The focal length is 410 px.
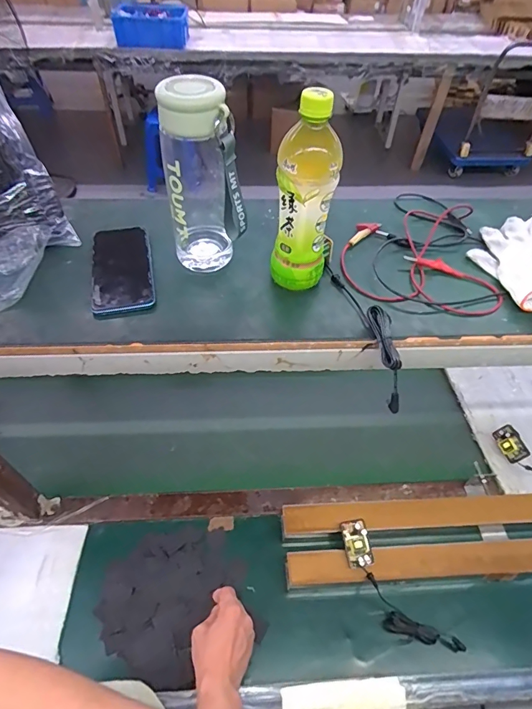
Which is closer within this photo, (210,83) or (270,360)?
(210,83)

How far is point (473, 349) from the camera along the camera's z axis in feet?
1.662

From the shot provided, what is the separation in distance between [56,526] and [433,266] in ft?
2.592

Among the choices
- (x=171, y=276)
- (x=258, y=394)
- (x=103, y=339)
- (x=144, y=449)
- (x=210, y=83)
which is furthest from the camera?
(x=258, y=394)

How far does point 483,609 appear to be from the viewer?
0.718 meters

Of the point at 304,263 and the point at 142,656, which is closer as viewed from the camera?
the point at 304,263

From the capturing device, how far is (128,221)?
0.594m

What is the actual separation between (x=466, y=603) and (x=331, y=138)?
0.776 m

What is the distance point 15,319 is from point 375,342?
1.411 ft

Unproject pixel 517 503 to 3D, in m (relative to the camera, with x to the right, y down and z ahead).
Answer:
(0.484, 0.285, 0.795)

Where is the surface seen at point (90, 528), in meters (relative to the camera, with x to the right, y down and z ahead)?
(-0.329, 0.326, 0.774)

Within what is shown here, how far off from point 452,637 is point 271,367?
560mm

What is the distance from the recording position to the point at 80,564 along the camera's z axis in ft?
2.412

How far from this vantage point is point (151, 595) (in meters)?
0.703

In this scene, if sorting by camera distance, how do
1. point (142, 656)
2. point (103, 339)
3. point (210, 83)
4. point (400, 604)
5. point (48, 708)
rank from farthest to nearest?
1. point (400, 604)
2. point (142, 656)
3. point (103, 339)
4. point (210, 83)
5. point (48, 708)

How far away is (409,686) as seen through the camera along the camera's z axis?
0.630m

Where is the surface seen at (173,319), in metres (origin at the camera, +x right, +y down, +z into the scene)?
(-0.114, -0.043, 0.508)

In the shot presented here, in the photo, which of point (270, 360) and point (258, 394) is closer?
point (270, 360)

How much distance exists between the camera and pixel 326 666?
25.45 inches

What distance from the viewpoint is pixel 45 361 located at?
48.7 cm

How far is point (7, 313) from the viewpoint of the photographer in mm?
499

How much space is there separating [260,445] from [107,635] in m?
0.430

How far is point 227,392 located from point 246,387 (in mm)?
46
